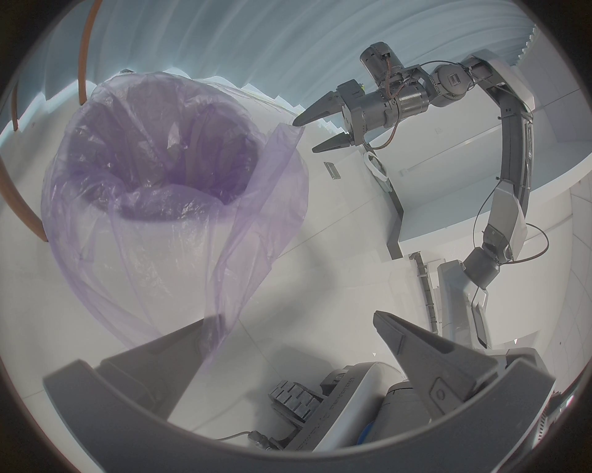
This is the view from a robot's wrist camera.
I need the actual distance from the spot at pixel x=304, y=273 to the spot at pixel x=342, y=342, not the on-screen one. Round it.
30 cm
Taking depth into account, what's the distance between the spot at pixel x=409, y=283 and the spot at pixel x=173, y=258? Round it.
167 cm
Tell me the distance from the viewpoint to the spot at pixel x=342, y=342. Round it.
50 cm
Estimate, in the real 3D scene, the distance from the spot at pixel x=288, y=363 to the spot at pixel x=199, y=285. Round it.
30 cm
